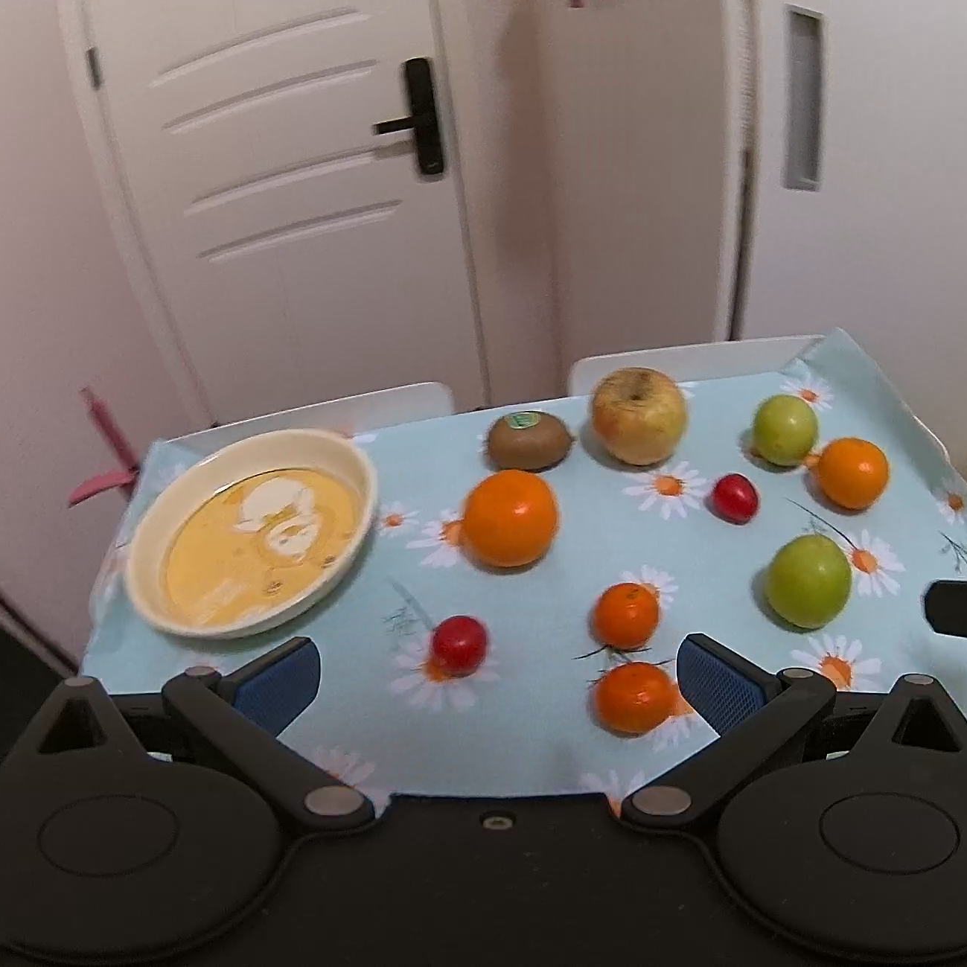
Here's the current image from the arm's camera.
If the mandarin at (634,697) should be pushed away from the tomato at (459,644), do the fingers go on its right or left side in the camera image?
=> left
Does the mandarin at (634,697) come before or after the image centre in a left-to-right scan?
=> after
